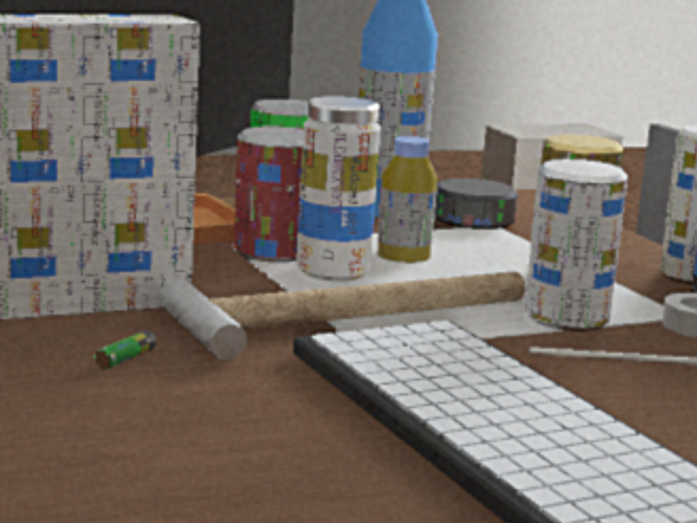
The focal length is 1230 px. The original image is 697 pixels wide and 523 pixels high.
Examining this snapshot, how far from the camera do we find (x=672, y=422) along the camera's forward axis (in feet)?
2.672

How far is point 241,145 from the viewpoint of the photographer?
1.081 meters

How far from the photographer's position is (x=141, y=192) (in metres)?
0.925

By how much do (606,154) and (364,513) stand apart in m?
0.492

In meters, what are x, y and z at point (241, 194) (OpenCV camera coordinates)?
(-0.096, -0.060, 1.090)

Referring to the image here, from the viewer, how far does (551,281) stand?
0.961 m

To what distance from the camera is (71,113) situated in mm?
886

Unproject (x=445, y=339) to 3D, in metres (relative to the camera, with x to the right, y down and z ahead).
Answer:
(0.067, 0.054, 0.881)

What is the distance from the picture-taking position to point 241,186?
3.570 ft

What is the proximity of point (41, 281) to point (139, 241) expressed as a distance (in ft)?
0.263

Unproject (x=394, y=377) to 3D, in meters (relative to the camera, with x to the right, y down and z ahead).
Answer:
(0.029, 0.075, 0.809)

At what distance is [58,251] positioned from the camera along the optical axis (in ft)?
2.990

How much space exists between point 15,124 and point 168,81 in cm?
11.8

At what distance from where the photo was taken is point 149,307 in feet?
3.131

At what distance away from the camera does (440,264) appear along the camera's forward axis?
3.683 feet
